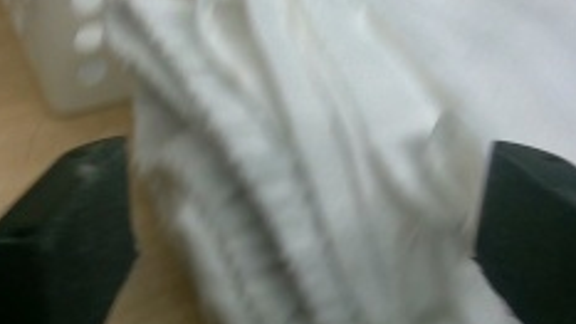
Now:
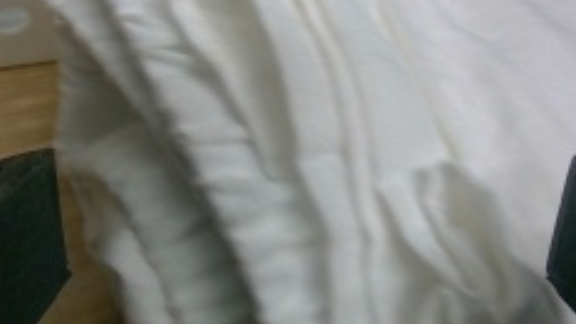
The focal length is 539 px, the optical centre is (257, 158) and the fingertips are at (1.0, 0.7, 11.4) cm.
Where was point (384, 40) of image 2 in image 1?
[366, 45]
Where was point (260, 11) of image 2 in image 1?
[259, 35]
